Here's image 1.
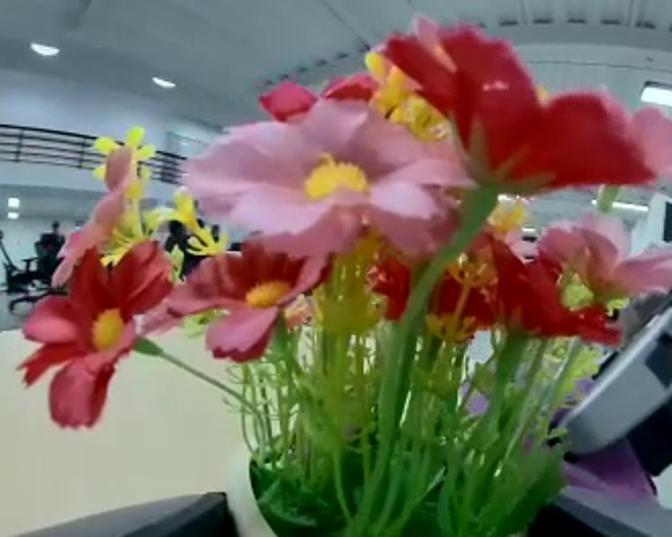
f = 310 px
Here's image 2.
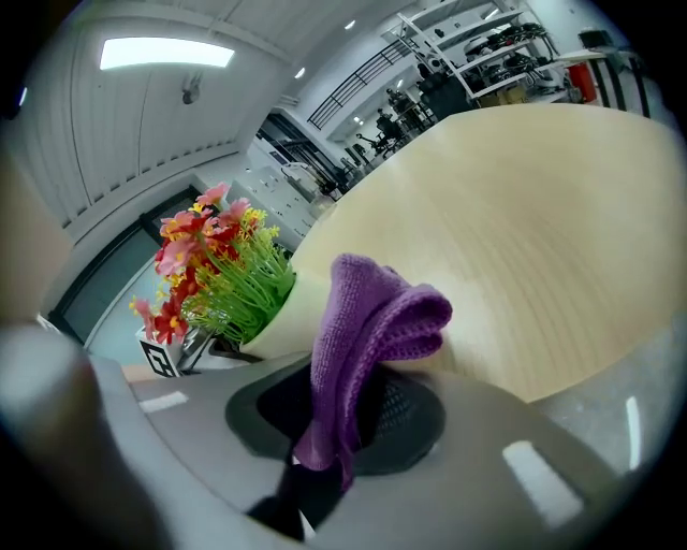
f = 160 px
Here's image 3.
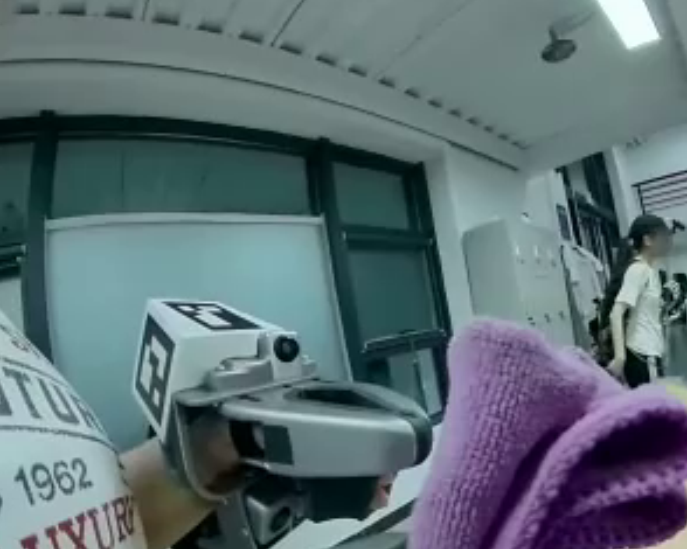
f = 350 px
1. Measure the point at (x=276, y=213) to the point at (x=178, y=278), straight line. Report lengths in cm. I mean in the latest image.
80.8 cm or so.
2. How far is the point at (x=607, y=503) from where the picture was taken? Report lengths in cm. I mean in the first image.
Around 5.8 cm.
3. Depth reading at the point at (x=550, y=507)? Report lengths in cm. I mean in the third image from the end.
The depth is 6.5 cm.
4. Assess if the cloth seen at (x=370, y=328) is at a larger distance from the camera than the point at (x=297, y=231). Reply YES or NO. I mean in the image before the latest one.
NO
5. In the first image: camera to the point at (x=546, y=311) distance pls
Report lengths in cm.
It's 6.7 cm away.
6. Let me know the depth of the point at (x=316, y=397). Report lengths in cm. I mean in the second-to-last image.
Somewhere near 7.8 cm.
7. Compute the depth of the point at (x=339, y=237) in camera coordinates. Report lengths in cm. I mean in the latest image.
I'd say 264.3 cm.
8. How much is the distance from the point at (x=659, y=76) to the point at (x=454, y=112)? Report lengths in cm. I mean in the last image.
Somewhere around 180.0 cm.
